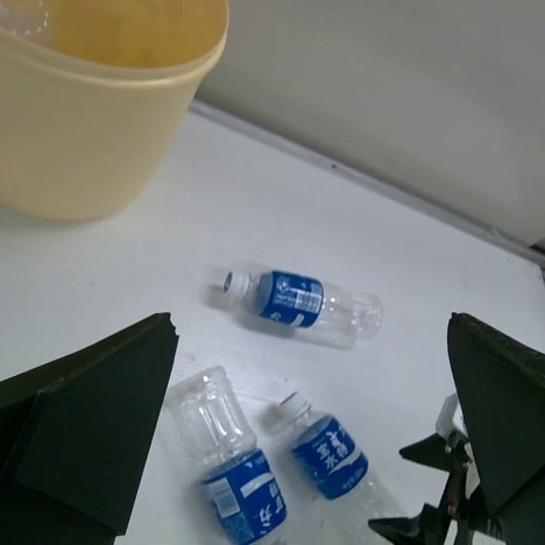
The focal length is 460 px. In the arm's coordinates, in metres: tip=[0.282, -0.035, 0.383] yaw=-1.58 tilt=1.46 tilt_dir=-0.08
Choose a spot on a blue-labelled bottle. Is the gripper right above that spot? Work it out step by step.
Blue-labelled bottle: at (327, 454)
Where the gripper would land: (112, 467)
Offset right in the image ≈ 0.201 m
Offset up in the image ≈ 0.022 m
Image right, in the arm's axes = (cos(yaw), sin(yaw)) = (cos(-1.58), sin(-1.58)) = (-0.009, -1.000)
Image up, in the arm's axes = (-sin(yaw), cos(yaw)) = (1.000, -0.009)
Move = offset right × image right + offset up × image up = 0.201 × (-0.009, -1.000) + 0.022 × (1.000, -0.009) = (0.020, -0.201) m
Goal = tip + move = (0.282, -0.035) + (0.020, -0.201) = (0.302, -0.236) m
Distance to move = √(0.020² + (-0.201)²) = 0.202 m
Lined up (within 0.02 m)? 0.202 ≥ 0.02, so no
